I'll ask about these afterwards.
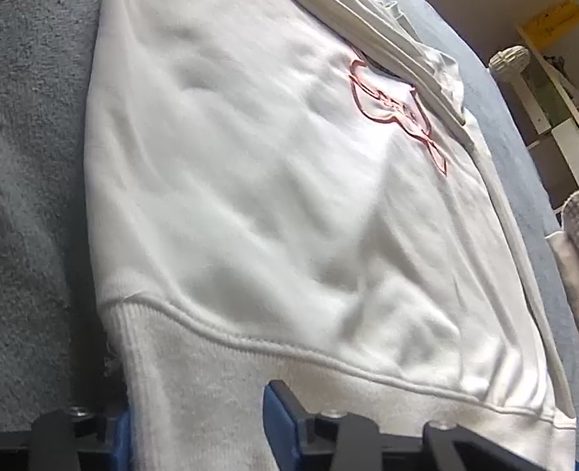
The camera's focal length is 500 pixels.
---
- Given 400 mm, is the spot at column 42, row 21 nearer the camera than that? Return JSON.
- {"result": true}
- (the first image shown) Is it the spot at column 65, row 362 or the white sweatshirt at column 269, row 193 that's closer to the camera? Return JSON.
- {"result": "spot at column 65, row 362"}
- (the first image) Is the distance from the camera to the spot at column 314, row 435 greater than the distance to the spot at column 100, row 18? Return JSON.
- {"result": false}
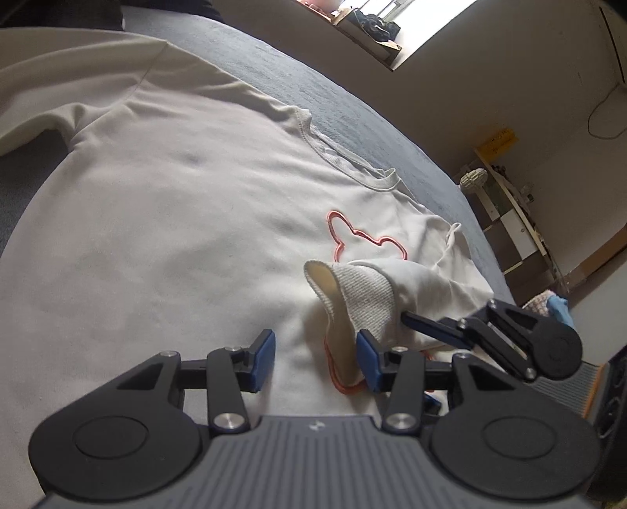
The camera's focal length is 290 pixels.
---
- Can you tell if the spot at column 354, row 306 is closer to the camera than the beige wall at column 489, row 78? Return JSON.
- {"result": true}
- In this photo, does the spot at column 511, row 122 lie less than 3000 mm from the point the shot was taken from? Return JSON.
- {"result": true}
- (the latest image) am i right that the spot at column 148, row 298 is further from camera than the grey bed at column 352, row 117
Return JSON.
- {"result": false}
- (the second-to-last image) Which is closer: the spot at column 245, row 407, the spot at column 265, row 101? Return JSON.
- {"result": "spot at column 245, row 407"}
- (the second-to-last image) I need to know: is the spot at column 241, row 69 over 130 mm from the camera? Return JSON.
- {"result": true}
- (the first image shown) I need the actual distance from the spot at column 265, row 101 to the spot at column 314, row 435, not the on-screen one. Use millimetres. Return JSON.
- {"result_mm": 197}
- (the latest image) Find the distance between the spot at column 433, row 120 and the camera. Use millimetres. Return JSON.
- {"result_mm": 1408}
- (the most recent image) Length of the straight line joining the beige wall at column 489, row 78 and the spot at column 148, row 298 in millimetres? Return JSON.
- {"result_mm": 1824}
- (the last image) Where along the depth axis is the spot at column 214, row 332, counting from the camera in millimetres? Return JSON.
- {"result_mm": 144}
